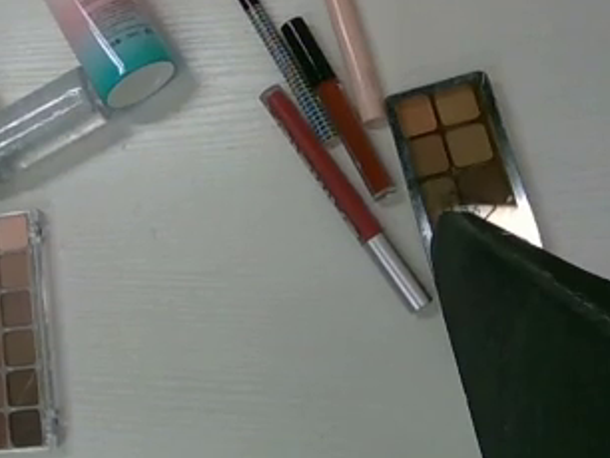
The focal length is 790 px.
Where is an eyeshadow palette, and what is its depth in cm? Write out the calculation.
Pixel: (449, 130)
Edges: (409, 187), (513, 154)
Span in the image = √((513 − 409)² + (187 − 154)²) = 109 px
Real span ≈ 5.1 cm
Depth = focal length × real span / span in the image = 790 × 5.1 / 109 = 37.0 cm
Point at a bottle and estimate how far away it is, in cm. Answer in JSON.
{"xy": [94, 4], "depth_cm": 40.6}
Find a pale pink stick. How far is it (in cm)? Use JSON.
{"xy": [359, 68], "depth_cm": 39.8}
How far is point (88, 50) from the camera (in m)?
0.405
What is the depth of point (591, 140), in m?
0.366
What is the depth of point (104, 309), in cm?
41.8
